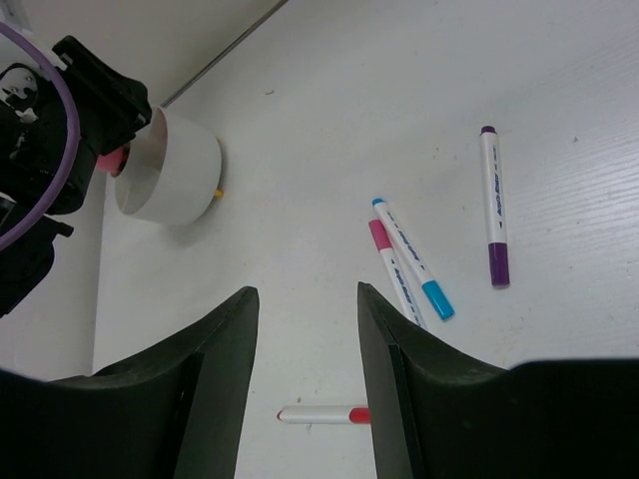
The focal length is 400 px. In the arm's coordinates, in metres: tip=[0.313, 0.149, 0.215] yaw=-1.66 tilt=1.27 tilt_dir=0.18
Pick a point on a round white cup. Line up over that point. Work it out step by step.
Round white cup: pixel (167, 182)
Where the gripper would land: (490, 324)
Offset right in the image: about -0.321 m
Offset up in the image: about 0.183 m
Image right, in the arm's axes = (cos(yaw), sin(yaw)) = (cos(-1.66), sin(-1.66)) = (-0.089, -0.996)
Image up, in the arm's axes = (-sin(yaw), cos(yaw)) = (0.996, -0.089)
Move = offset right * image right + offset up * image up = -0.321 * (-0.089, -0.996) + 0.183 * (0.996, -0.089) = (0.211, 0.303) m
Goal = tip + move = (0.313, 0.149) + (0.211, 0.303) = (0.524, 0.452) m
Length of the move = sqrt(0.211^2 + 0.303^2) = 0.369 m
Lined up before the move (within 0.02 m)? 0.369 >= 0.02, so no
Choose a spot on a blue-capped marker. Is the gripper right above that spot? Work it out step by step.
Blue-capped marker: pixel (431, 288)
Where the gripper would land: (490, 324)
Offset right in the image: about -0.039 m
Offset up in the image: about 0.031 m
Image right, in the arm's axes = (cos(yaw), sin(yaw)) = (cos(-1.66), sin(-1.66)) = (-0.089, -0.996)
Image up, in the arm's axes = (-sin(yaw), cos(yaw)) = (0.996, -0.089)
Move = offset right * image right + offset up * image up = -0.039 * (-0.089, -0.996) + 0.031 * (0.996, -0.089) = (0.034, 0.036) m
Goal = tip + move = (0.313, 0.149) + (0.034, 0.036) = (0.347, 0.185) m
Length of the move = sqrt(0.034^2 + 0.036^2) = 0.050 m
Lined up (within 0.02 m)? 0.050 >= 0.02, so no
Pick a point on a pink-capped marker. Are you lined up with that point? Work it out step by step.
Pink-capped marker: pixel (382, 241)
Where the gripper would land: (490, 324)
Offset right in the image: about -0.080 m
Offset up in the image: about 0.077 m
Image right, in the arm's axes = (cos(yaw), sin(yaw)) = (cos(-1.66), sin(-1.66)) = (-0.089, -0.996)
Image up, in the arm's axes = (-sin(yaw), cos(yaw)) = (0.996, -0.089)
Move = offset right * image right + offset up * image up = -0.080 * (-0.089, -0.996) + 0.077 * (0.996, -0.089) = (0.084, 0.073) m
Goal = tip + move = (0.313, 0.149) + (0.084, 0.073) = (0.397, 0.222) m
Length of the move = sqrt(0.084^2 + 0.073^2) = 0.111 m
Lined up (within 0.02 m)? 0.111 >= 0.02, so no
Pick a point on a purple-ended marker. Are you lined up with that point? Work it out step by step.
Purple-ended marker: pixel (489, 140)
Where the gripper would land: (490, 324)
Offset right in the image: about 0.022 m
Offset up in the image: about 0.138 m
Image right, in the arm's axes = (cos(yaw), sin(yaw)) = (cos(-1.66), sin(-1.66)) = (-0.089, -0.996)
Image up, in the arm's axes = (-sin(yaw), cos(yaw)) = (0.996, -0.089)
Move = offset right * image right + offset up * image up = 0.022 * (-0.089, -0.996) + 0.138 * (0.996, -0.089) = (0.135, -0.034) m
Goal = tip + move = (0.313, 0.149) + (0.135, -0.034) = (0.448, 0.115) m
Length of the move = sqrt(0.135^2 + (-0.034)^2) = 0.139 m
Lined up (within 0.02 m)? 0.139 >= 0.02, so no
